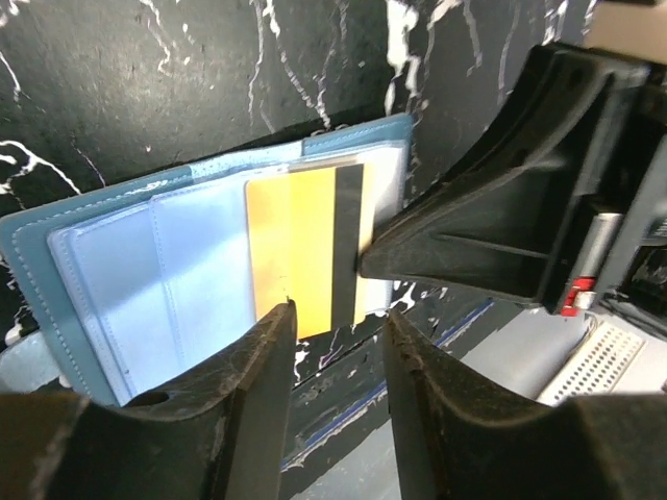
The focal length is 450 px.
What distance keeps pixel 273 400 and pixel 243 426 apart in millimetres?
28

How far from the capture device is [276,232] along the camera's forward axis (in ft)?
0.592

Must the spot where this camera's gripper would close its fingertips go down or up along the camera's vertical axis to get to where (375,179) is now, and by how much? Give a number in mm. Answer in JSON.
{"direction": "up", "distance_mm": 49}

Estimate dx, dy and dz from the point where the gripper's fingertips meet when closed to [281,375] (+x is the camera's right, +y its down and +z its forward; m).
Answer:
(-0.014, 0.012, -0.037)

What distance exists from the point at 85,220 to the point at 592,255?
0.181 m

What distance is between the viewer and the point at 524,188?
0.182 meters

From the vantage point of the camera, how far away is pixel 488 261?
0.662 ft

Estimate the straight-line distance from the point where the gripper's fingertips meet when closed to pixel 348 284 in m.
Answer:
0.061

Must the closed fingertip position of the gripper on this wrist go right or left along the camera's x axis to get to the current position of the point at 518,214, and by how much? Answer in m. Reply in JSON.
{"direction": "right", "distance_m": 0.078}

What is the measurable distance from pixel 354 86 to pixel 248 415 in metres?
0.148

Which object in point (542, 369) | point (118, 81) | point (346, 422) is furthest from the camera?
point (542, 369)

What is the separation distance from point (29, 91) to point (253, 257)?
0.298 feet

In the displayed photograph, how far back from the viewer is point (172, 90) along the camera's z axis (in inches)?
5.49

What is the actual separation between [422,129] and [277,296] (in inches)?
4.41

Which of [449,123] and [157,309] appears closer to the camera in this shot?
[157,309]

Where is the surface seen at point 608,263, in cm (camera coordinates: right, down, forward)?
(10.9, 0.5, 17.4)

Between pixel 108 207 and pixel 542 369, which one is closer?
pixel 108 207

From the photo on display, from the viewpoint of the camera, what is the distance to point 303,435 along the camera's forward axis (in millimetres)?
300

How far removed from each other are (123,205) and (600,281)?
18.0cm

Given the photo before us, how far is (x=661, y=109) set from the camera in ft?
0.478

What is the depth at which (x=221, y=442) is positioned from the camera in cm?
6.2

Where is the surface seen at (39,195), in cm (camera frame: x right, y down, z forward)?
(-8.4, -1.6, 12.9)

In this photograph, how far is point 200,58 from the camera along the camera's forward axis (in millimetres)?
140

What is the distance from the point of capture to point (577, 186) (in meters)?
0.168

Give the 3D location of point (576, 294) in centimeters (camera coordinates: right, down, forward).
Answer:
(10.1, 1.8, 18.4)

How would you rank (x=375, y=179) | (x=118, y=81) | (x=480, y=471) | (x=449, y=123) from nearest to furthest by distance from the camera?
(x=480, y=471) → (x=118, y=81) → (x=375, y=179) → (x=449, y=123)

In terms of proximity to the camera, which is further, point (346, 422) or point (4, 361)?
point (346, 422)
